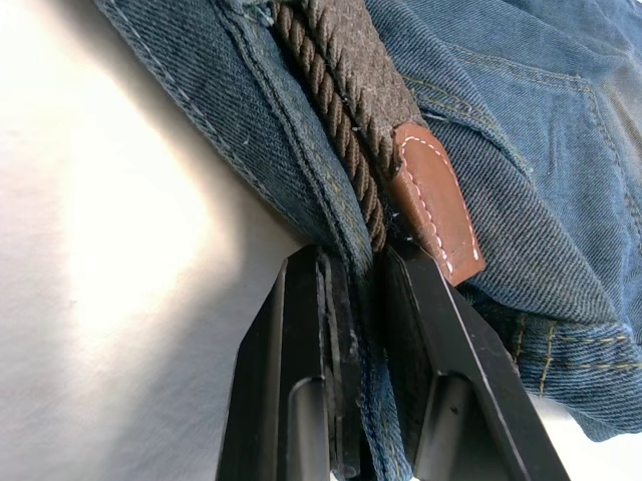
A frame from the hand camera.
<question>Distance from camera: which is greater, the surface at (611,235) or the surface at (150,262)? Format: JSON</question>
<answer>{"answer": "surface at (611,235)"}</answer>
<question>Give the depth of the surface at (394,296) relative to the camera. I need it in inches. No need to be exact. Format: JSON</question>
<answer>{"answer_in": 3}</answer>
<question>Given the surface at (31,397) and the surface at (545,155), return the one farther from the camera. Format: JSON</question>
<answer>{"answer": "surface at (545,155)"}</answer>
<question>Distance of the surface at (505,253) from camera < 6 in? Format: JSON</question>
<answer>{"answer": true}</answer>
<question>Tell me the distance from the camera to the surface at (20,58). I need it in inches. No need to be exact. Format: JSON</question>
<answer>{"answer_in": 3}</answer>
